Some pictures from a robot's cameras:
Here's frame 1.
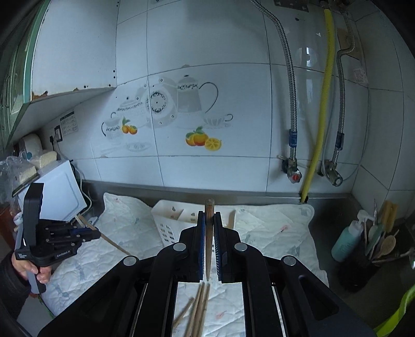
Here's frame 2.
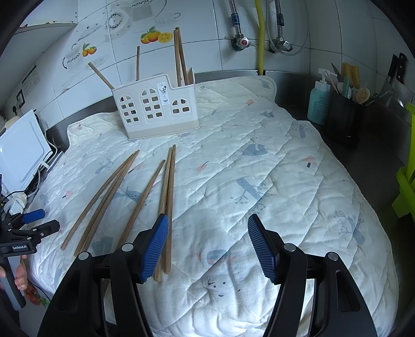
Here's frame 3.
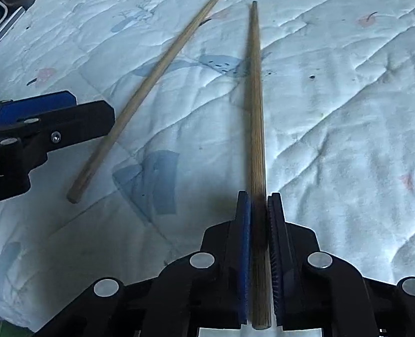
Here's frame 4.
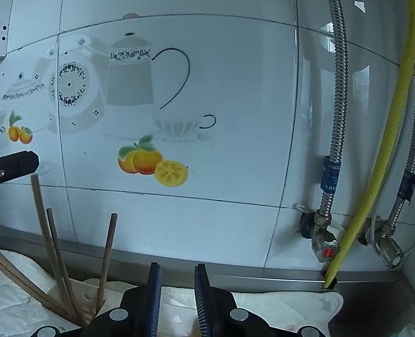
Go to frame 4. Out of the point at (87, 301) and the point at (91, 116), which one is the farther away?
Farther: the point at (91, 116)
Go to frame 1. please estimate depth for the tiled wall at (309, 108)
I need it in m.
Somewhere near 0.319 metres.
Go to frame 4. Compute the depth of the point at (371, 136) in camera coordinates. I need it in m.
Maybe 0.281 metres.
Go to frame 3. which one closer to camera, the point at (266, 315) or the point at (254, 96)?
Should be the point at (266, 315).
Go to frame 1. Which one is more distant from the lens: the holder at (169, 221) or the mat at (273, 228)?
I'd go with the mat.
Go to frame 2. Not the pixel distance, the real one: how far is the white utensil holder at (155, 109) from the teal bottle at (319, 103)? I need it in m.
Close to 0.413 metres.
